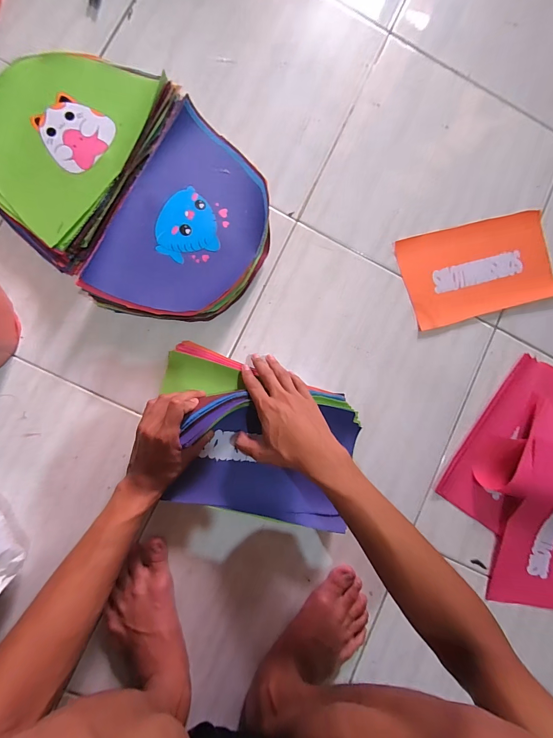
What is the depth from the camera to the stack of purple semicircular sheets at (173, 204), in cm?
51.9
